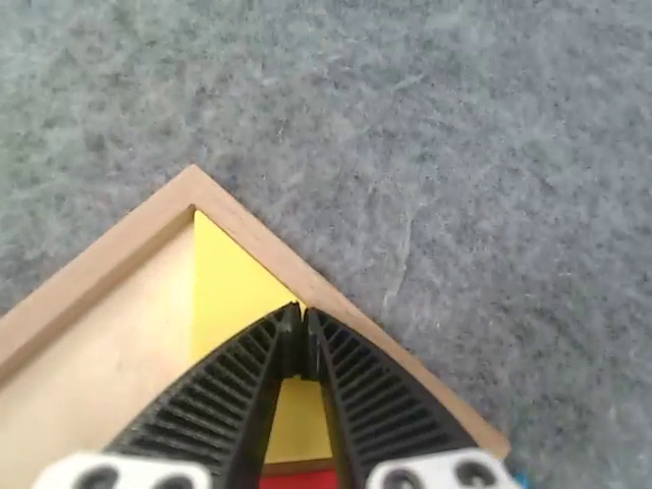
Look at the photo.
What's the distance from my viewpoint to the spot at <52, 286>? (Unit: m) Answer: It's roughly 0.127 m from the lens.
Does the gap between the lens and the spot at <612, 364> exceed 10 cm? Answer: yes
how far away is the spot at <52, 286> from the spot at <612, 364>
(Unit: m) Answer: About 0.169 m, straight-line.
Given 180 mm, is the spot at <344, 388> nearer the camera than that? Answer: yes
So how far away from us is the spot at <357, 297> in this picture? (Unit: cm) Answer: Roughly 14.4 cm.
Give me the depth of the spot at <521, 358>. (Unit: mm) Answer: Maybe 144 mm.
